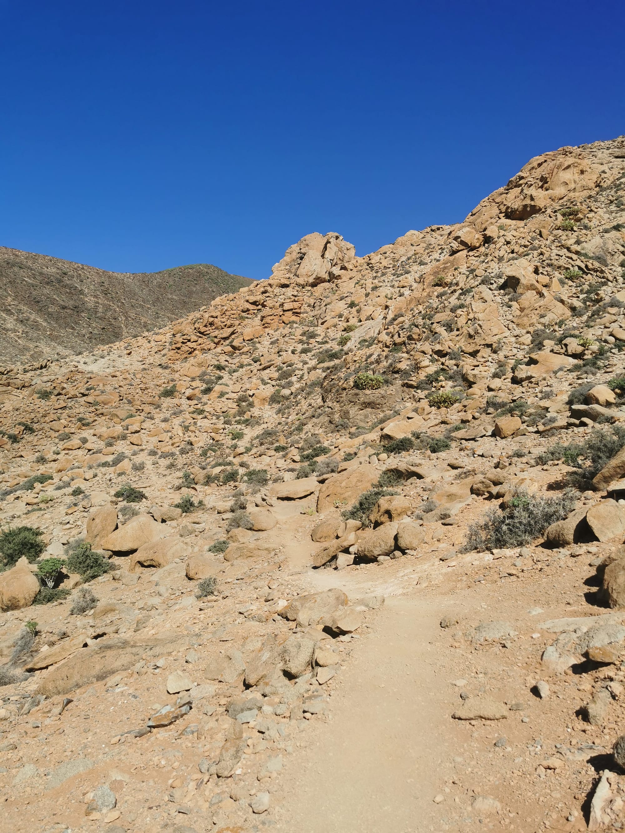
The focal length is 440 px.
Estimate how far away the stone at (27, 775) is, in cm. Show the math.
Edges: (12, 782), (39, 770)
Real size ≈ 29.7 cm
Size in pixels = √((39 - 12)² + (782 - 770)²) = 30 px
Distance = focal length × real size / size in pixels = 440 × 29.7 / 30 = 435.6 cm
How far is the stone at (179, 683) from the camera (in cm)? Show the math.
Edges: (166, 684), (193, 684)
Real size ≈ 33.4 cm
Size in pixels = 193 - 166 = 27 px
Distance = focal length × real size / size in pixels = 440 × 33.4 / 27 = 544.3 cm
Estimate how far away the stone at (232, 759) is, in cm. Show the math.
Edges: (235, 739), (223, 777)
Real size ≈ 37.4 cm
Size in pixels = √((235 - 223)² + (777 - 739)²) = 40 px
Distance = focal length × real size / size in pixels = 440 × 37.4 / 40 = 411.4 cm
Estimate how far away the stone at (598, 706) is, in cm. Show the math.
Edges: (602, 688), (591, 724)
Real size ≈ 29.5 cm
Size in pixels = √((602 - 591)² + (724 - 688)²) = 38 px
Distance = focal length × real size / size in pixels = 440 × 29.5 / 38 = 341.6 cm
